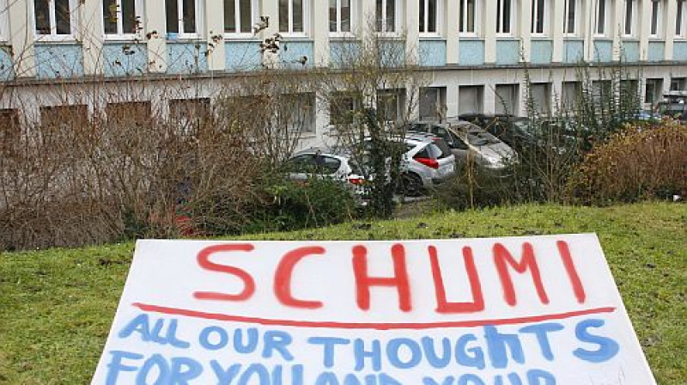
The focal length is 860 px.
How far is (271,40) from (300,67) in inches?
183

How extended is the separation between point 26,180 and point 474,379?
8387mm

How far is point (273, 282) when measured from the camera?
10.8ft

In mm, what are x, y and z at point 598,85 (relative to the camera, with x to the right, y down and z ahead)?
(4167, -1744, 14062)

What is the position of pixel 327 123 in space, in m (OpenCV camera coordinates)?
(-0.28, -1.24, 15.45)

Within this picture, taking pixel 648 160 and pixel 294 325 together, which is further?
pixel 648 160

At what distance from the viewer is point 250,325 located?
314 centimetres

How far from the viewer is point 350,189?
43.3 feet

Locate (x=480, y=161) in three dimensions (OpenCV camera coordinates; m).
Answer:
(2.02, -0.45, 12.71)

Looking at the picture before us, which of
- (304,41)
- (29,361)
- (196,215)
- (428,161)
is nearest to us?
(29,361)

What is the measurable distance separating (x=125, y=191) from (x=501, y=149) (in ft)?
19.3

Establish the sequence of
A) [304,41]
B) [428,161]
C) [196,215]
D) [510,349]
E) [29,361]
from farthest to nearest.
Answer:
1. [304,41]
2. [428,161]
3. [196,215]
4. [29,361]
5. [510,349]

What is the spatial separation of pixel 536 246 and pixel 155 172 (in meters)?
7.67

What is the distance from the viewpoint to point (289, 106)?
1395 cm

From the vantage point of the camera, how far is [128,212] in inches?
399

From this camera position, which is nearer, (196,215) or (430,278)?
(430,278)

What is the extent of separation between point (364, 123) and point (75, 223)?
18.1 ft

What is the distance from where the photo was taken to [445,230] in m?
8.51

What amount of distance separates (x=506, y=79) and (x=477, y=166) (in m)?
19.5

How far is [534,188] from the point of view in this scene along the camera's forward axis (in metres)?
12.1

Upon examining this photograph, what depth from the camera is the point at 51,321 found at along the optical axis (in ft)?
18.0

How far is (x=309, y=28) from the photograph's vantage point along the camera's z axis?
1021 inches

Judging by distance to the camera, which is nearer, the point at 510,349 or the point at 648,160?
the point at 510,349
